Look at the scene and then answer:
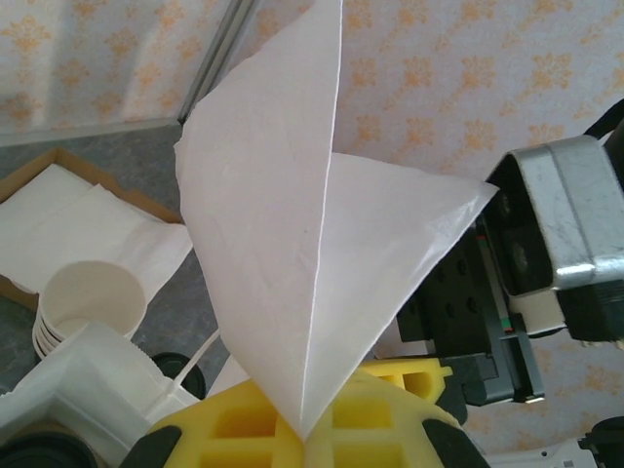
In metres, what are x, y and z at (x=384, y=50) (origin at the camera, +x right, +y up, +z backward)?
(0.129, 0.308, -0.635)

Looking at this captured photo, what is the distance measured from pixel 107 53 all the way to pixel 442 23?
0.540 meters

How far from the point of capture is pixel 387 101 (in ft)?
2.169

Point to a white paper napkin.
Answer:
(292, 244)

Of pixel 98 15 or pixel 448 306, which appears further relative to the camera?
pixel 98 15

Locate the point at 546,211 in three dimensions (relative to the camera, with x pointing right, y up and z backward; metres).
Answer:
(0.065, 0.007, -0.104)

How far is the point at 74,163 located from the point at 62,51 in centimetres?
16.9

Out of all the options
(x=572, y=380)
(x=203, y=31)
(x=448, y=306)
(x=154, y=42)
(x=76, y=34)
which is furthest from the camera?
(x=203, y=31)

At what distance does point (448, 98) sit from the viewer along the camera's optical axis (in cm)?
61.0

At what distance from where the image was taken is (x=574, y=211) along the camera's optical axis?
0.330ft

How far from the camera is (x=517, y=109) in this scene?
567 mm

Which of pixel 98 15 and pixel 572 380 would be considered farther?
pixel 572 380

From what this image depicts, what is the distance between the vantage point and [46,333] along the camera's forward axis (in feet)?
1.087

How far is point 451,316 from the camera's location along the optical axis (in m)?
0.171

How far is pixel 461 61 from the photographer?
22.97 inches

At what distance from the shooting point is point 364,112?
689mm

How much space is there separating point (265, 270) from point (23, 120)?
733 mm

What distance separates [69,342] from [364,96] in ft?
1.952
